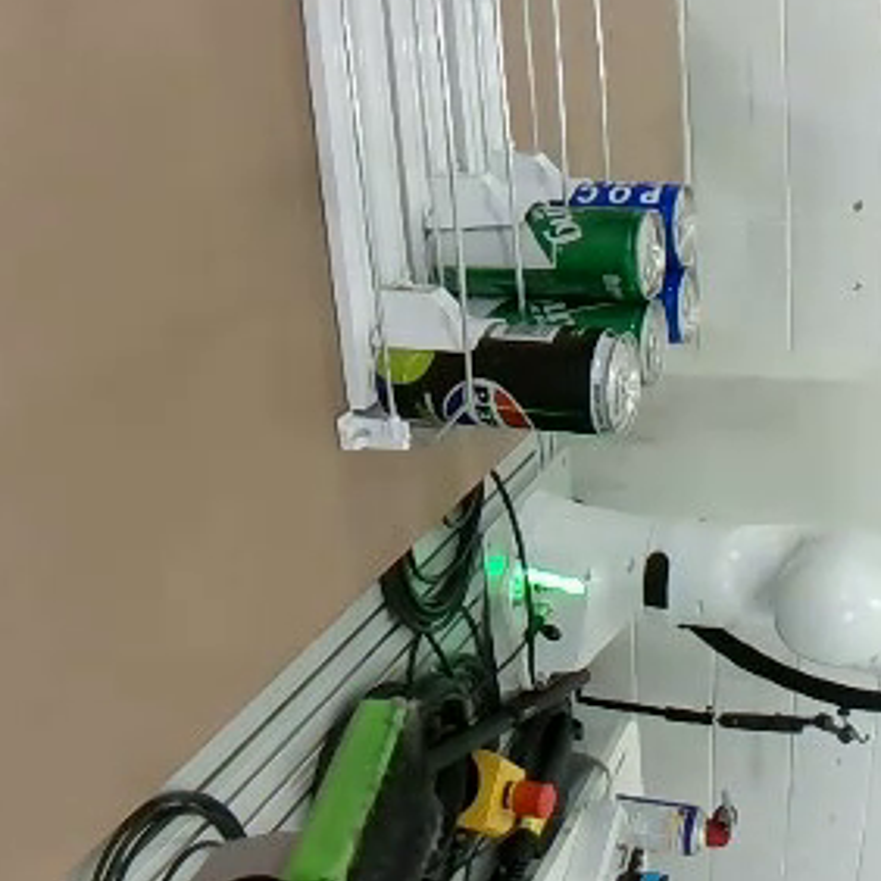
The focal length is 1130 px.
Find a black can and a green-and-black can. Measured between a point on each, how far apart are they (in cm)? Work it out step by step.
Black can: at (542, 379), depth ≈ 56.4 cm
Green-and-black can: at (582, 254), depth ≈ 62.3 cm
Offset across the image ≈ 7.1 cm
Depth offset = 62.3 - 56.4 = 5.9 cm
Total distance = √(offset across the image² + depth offset²) = √(7.1² + 5.9²) = 9.2 cm
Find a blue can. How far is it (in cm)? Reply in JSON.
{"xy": [660, 195], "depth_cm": 67.9}
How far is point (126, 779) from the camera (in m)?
0.443
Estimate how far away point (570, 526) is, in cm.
116.3
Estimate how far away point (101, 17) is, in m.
0.411
